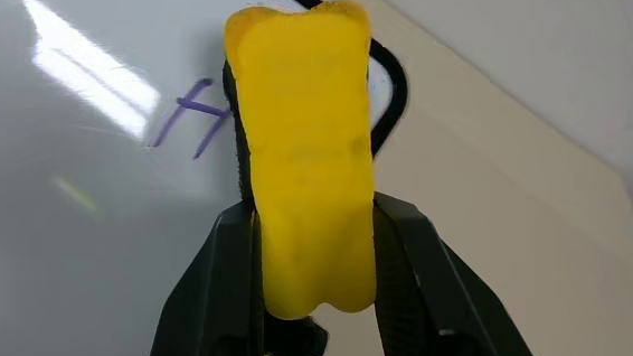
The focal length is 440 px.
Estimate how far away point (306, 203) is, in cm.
9.0
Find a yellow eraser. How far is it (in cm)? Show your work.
Location: (299, 65)
Edge pixels: (296, 13), (318, 305)
Apparent size = sqrt((318 - 296)^2 + (305 - 13)^2) = 293 px
Real size: about 6.5 cm
Depth = focal length * real size / apparent size = 440 * 6.5 / 293 = 9.8 cm
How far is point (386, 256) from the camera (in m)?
0.09
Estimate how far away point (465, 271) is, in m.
0.07
